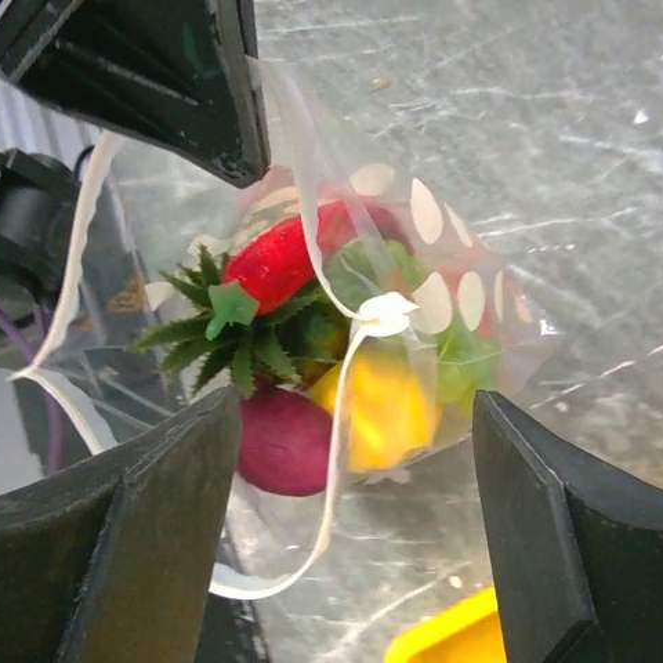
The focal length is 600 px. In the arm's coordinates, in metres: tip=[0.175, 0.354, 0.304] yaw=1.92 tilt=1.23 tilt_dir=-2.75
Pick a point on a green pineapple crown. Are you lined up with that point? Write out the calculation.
Green pineapple crown: at (268, 348)
Spot straight below the gripper: (421, 502)
Gap right in the picture ≈ -0.050 m
Gap up in the picture ≈ 0.045 m
Picture right, in the arm's axes = (cos(yaw), sin(yaw)) = (cos(1.92), sin(1.92)) = (-0.342, 0.940)
Picture up, in the arm's axes = (-sin(yaw), cos(yaw)) = (-0.940, -0.342)
Move = gap right * picture right + gap up * picture up = -0.050 * (-0.342, 0.940) + 0.045 * (-0.940, -0.342) = (-0.025, -0.062) m
Target = tip + move = (0.175, 0.354) + (-0.025, -0.062) = (0.150, 0.292) m
Length of the move = sqrt((-0.025)^2 + (-0.062)^2) = 0.067 m
Lined up (within 0.02 m)? 0.067 >= 0.02, so no
